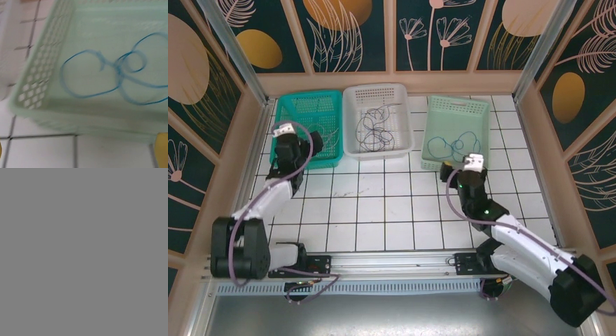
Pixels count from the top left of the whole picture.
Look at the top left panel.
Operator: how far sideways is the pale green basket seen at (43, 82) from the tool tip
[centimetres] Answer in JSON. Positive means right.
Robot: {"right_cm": -5.0}
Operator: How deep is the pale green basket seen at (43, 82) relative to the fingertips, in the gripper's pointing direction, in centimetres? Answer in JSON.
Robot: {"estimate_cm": 17.4}
